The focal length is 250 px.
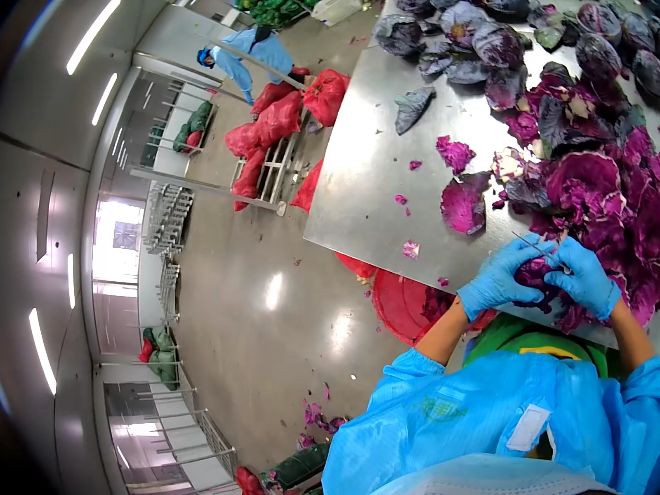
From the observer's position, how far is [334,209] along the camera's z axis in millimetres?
746

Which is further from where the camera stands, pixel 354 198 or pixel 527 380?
pixel 354 198

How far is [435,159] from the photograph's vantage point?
52.9cm

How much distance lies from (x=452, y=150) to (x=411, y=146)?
0.403 feet

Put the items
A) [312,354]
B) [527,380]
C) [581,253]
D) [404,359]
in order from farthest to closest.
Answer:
[312,354], [404,359], [581,253], [527,380]

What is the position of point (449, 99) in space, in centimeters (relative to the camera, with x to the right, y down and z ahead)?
(29.1, -37.5, 50.7)

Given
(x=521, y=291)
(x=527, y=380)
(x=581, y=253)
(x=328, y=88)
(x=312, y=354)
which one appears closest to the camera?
(x=527, y=380)

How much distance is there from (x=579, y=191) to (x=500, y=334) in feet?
1.108

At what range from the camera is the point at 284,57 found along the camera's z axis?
5.898 feet

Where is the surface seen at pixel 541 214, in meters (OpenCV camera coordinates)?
(0.393, -0.061, 0.350)

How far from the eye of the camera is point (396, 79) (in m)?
0.632

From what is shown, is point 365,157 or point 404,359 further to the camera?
point 365,157

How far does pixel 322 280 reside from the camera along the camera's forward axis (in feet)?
6.102

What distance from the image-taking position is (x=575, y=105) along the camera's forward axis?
0.253 metres

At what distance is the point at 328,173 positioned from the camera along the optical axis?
77.5 cm

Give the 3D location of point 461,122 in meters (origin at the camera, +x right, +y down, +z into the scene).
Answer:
(0.300, -0.295, 0.484)

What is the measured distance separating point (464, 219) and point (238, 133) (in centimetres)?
284.5

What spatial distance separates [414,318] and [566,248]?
0.743 metres

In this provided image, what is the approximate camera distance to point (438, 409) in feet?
0.696

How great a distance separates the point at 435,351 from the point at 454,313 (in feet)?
0.224

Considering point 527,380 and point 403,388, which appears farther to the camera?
point 403,388

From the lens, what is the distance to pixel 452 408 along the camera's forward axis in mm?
209

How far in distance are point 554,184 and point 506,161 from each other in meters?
0.127
